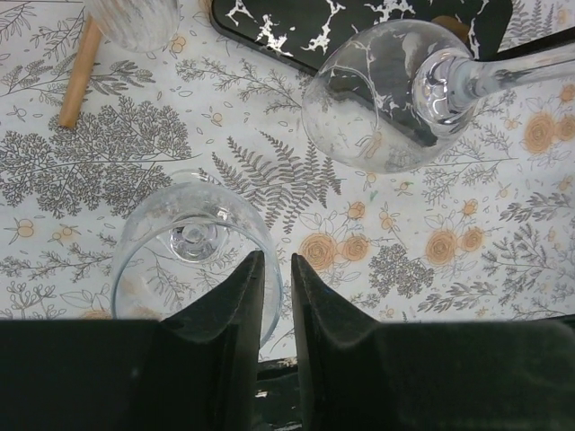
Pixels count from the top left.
Input: Depth to the wooden stick, please. Tell me briefly.
Output: About 259 mm from the camera.
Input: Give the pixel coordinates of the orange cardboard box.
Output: This image doesn't seem to have an orange cardboard box in it.
Input: At what distance from the camera does point (29, 297) appear? Tell me briefly.
Output: The depth is 294 mm.
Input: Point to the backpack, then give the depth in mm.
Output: I can't see the backpack here.
